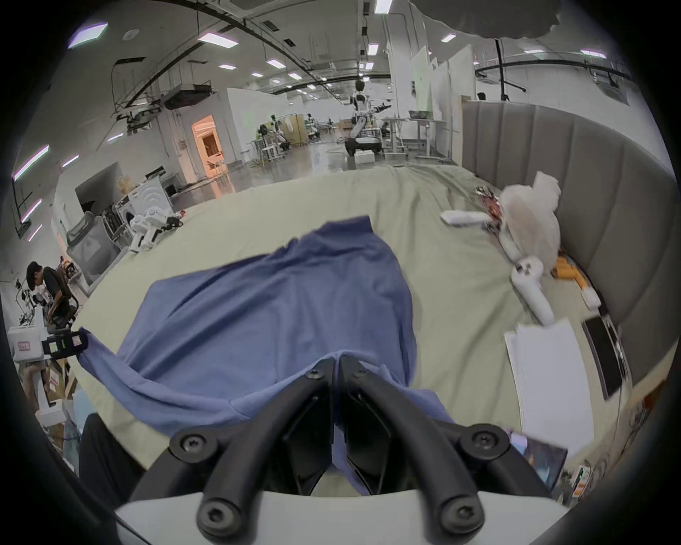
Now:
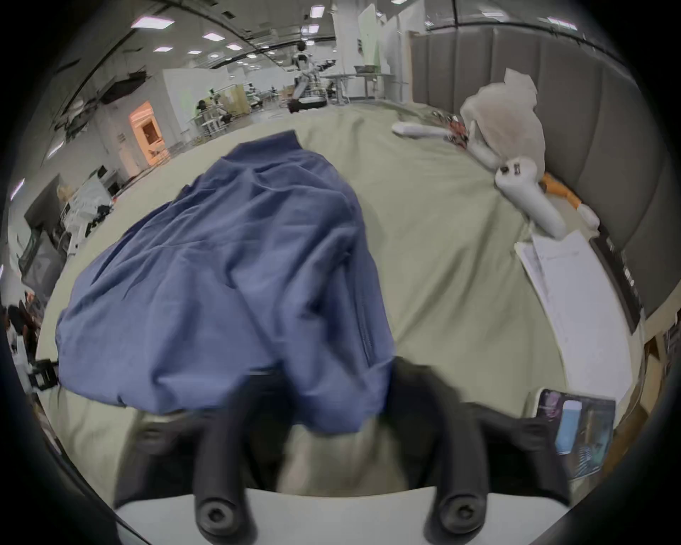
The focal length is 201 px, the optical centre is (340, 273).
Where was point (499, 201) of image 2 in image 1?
[507, 296]
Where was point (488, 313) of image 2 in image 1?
[472, 374]
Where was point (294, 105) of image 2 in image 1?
[351, 143]
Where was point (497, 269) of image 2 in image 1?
[486, 349]
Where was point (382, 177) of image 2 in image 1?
[429, 273]
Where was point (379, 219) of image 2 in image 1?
[423, 310]
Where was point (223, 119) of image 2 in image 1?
[282, 146]
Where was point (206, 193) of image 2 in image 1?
[300, 259]
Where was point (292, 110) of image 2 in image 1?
[348, 148]
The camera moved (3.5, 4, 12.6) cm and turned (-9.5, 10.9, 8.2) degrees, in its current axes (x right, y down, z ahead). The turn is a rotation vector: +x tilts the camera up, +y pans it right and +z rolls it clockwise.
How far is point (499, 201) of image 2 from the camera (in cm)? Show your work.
Match in image 1: (507, 296)
Lens distortion: too large to triangulate
Estimated depth ~ 18.0 cm
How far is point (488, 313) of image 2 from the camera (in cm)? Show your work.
Match in image 1: (472, 374)
Lens distortion: too large to triangulate
Estimated depth ~ 11.0 cm
